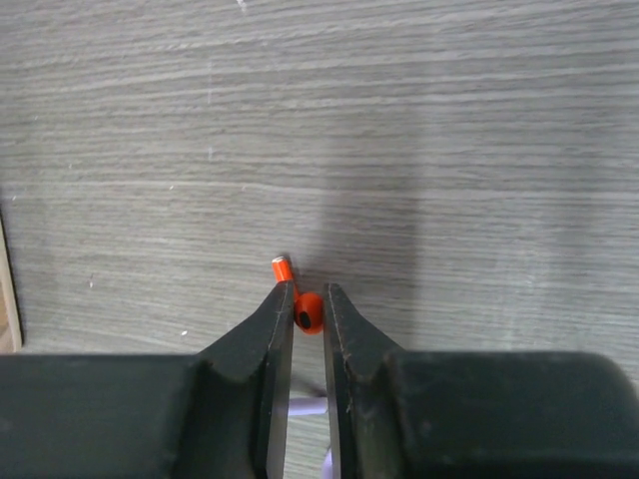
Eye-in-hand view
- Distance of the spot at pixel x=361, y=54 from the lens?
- 0.138 m
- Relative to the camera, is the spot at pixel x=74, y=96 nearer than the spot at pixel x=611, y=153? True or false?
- false
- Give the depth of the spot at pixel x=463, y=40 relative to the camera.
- 0.129 m
